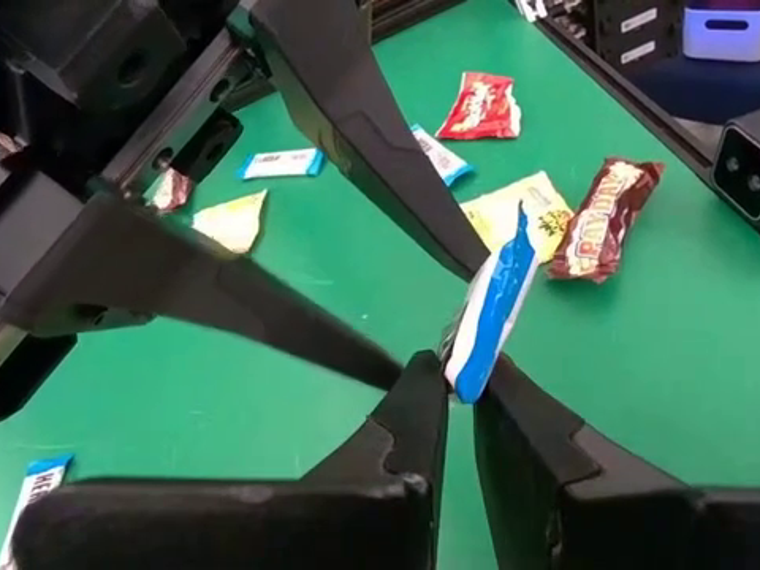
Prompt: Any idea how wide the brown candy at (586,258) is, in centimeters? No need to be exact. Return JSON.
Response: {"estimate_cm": 3}

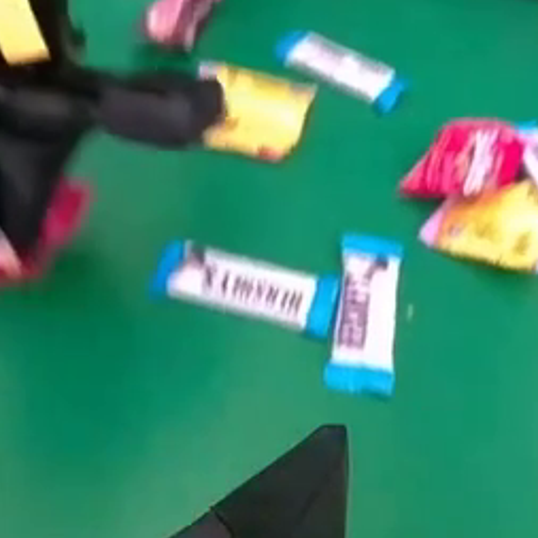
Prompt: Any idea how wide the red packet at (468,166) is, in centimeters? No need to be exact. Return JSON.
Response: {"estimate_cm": 6}

